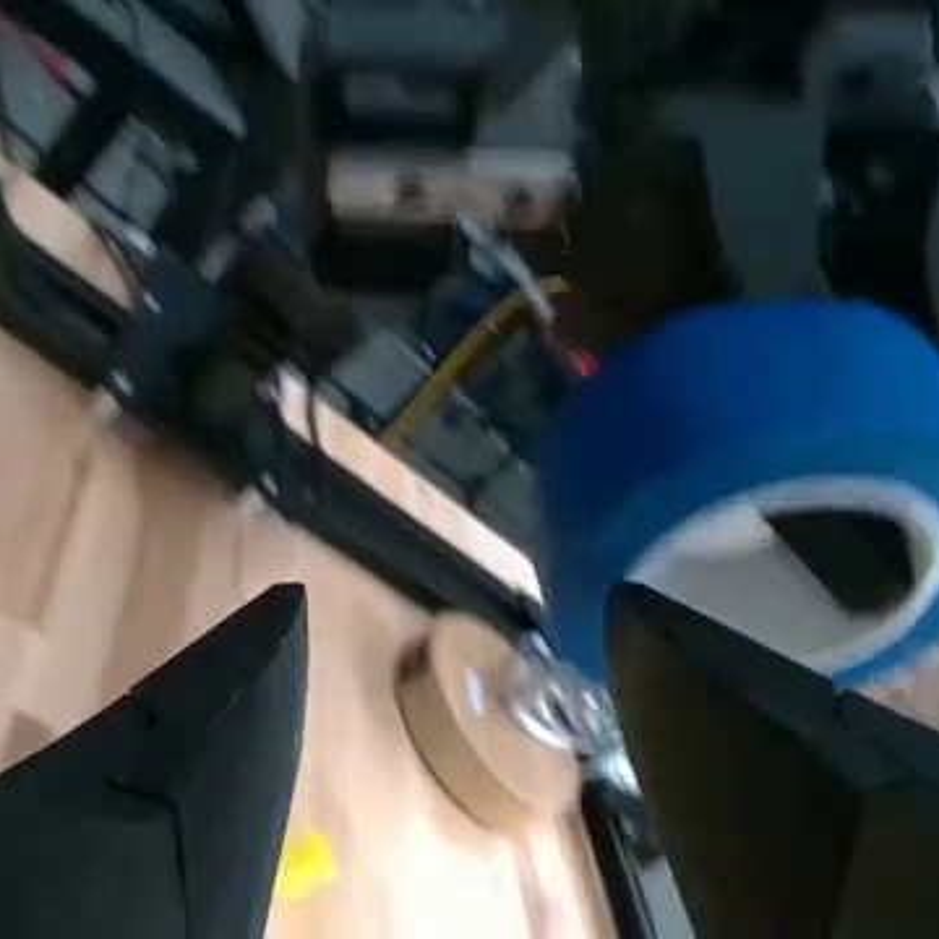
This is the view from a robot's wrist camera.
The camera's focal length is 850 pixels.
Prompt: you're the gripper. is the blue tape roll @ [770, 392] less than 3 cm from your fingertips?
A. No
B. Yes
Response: A. No

